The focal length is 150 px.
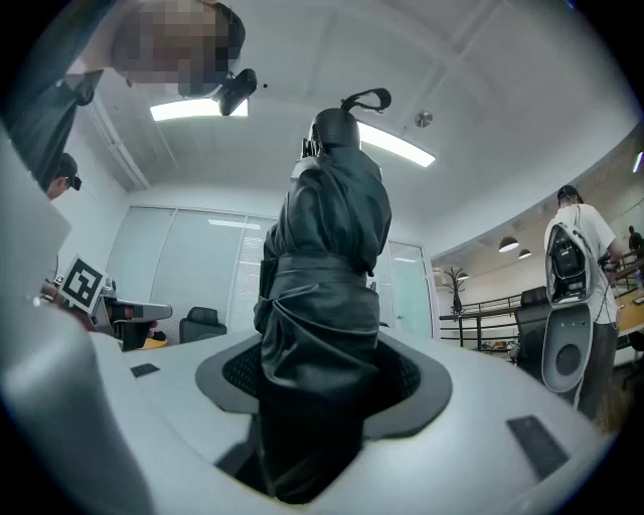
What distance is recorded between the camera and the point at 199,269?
1.381 metres

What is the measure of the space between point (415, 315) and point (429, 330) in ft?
1.444

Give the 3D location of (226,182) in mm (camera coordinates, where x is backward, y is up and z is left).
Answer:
(-1780, 990, 1360)

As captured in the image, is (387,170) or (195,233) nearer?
(195,233)

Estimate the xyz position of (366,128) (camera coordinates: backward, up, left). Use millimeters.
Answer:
(-1141, 1160, -382)

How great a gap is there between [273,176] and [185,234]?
4.579ft

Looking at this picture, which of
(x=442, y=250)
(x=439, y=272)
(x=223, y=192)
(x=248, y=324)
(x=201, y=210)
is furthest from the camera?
(x=439, y=272)

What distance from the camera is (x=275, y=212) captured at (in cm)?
186.3

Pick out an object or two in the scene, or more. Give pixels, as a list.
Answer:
- folded black fabric umbrella [331,217]

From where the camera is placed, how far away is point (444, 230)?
2.165 m

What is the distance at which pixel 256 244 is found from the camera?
166.7 cm

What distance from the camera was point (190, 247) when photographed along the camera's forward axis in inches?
55.21

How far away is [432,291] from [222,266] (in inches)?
122.16

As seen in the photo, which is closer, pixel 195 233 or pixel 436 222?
pixel 195 233

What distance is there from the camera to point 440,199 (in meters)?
2.247

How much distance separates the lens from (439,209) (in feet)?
7.453

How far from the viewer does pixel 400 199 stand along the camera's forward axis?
8.648 ft

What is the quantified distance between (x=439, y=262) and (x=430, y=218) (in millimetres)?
887
